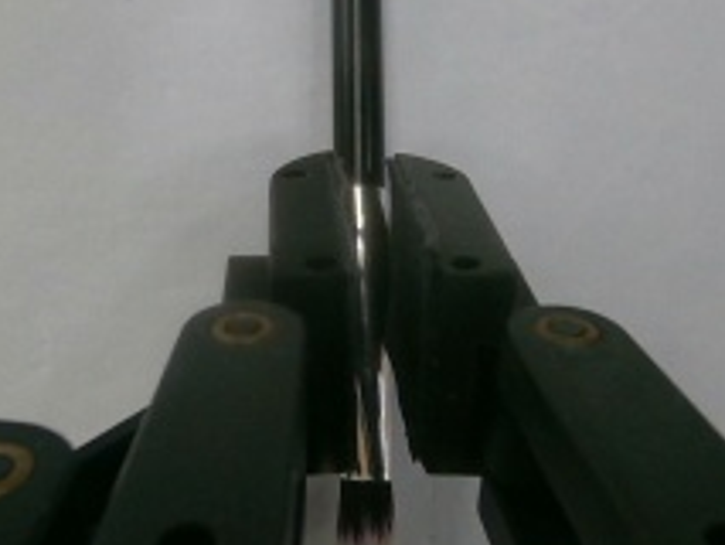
pixel (488, 505) or pixel (672, 209) nearer to camera pixel (488, 505)
Is pixel (638, 219) in excess of 0.29 meters from the lens? no
Looking at this photo, what's the depth of pixel (205, 110) (m)? 0.112
